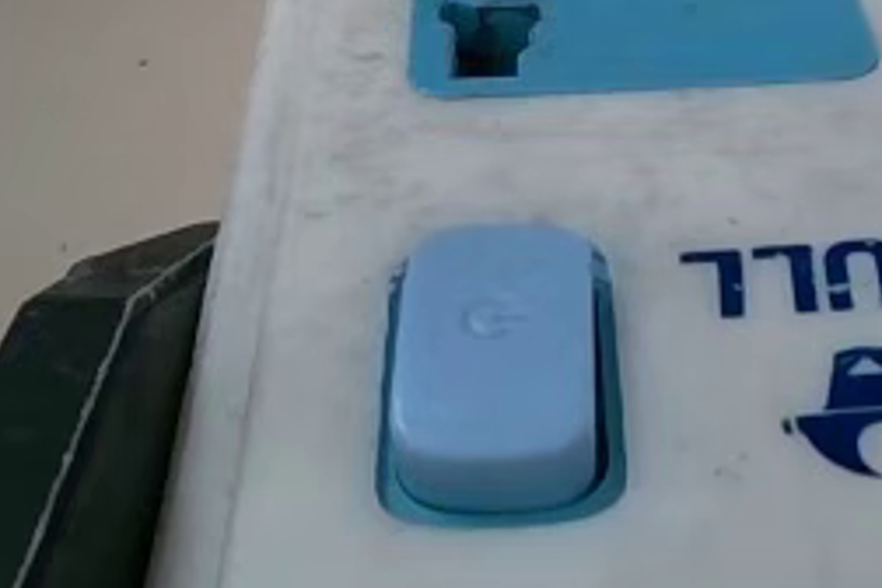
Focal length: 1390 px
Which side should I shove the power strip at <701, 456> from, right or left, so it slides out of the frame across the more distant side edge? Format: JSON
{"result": "right"}
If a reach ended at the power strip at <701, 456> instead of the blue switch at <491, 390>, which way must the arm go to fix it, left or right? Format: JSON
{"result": "left"}
